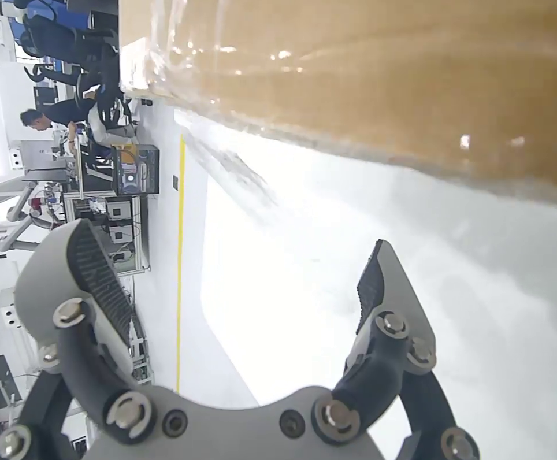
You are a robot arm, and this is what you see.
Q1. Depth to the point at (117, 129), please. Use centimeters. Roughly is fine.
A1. 327 centimeters

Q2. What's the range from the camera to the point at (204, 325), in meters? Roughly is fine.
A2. 2.22 meters

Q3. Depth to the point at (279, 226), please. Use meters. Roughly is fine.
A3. 0.33 meters

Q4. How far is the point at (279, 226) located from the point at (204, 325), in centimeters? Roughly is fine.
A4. 214 centimeters

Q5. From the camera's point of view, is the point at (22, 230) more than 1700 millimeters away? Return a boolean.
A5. true

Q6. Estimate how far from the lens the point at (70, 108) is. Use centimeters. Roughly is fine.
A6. 283 centimeters

